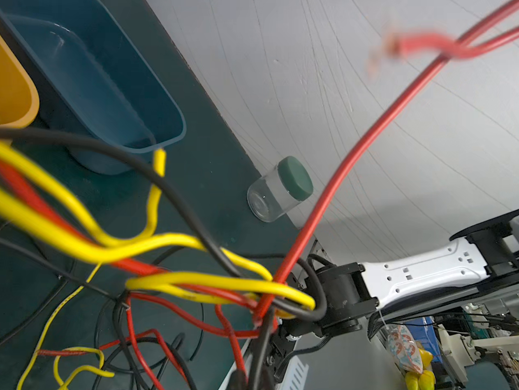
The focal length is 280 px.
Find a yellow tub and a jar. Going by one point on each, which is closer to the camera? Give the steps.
Yellow tub: pixel (4, 79), depth ≈ 25.8 cm
Jar: pixel (281, 189), depth ≈ 50.6 cm
Depths: 25.8 < 50.6
Closer: yellow tub
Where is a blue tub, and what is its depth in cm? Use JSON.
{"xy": [105, 98], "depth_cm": 39.5}
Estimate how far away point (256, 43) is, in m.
0.62
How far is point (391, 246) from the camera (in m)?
0.66
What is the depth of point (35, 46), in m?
0.35
